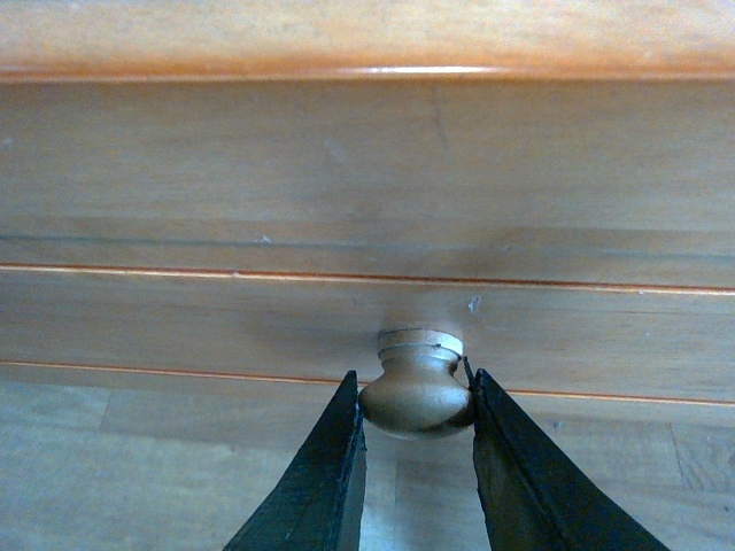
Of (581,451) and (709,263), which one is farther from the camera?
(581,451)

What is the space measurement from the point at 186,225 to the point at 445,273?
39 millimetres

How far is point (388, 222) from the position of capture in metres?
0.062

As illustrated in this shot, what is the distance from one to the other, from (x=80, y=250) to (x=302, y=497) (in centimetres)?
5.1

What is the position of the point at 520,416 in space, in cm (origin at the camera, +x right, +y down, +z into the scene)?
(2.7, 2.4, 8.0)

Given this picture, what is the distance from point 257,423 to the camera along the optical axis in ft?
1.395

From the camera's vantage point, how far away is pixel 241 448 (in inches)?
16.33

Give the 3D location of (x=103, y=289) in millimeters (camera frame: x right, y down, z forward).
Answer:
(-48, 2, 82)

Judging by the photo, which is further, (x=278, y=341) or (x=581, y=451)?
(x=581, y=451)

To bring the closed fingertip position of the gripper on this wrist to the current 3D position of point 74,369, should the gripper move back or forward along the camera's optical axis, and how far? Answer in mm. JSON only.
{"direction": "forward", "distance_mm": 51}

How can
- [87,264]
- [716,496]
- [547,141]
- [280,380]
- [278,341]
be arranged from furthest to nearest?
[716,496] → [280,380] → [278,341] → [87,264] → [547,141]

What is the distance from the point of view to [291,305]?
0.086 m

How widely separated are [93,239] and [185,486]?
0.395 m

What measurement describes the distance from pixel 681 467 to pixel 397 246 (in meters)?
0.452

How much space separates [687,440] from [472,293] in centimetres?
44.0

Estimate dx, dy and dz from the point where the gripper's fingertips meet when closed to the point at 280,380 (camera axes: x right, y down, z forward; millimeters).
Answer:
(-35, 8, 40)

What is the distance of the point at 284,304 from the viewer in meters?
0.085

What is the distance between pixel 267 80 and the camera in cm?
5.0

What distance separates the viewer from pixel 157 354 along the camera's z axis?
0.126m

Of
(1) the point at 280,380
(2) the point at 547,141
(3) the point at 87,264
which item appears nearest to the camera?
(2) the point at 547,141

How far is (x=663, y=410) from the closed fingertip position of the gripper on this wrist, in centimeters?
9.0

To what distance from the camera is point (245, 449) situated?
0.414 metres

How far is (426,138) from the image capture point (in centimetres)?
5.6

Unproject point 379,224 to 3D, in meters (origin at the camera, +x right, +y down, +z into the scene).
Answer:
(0.002, -0.008, 0.063)

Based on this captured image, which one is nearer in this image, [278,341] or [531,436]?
[531,436]

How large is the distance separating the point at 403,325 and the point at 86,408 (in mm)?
464

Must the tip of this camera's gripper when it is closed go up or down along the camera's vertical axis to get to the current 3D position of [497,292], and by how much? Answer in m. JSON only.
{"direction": "up", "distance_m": 0.021}
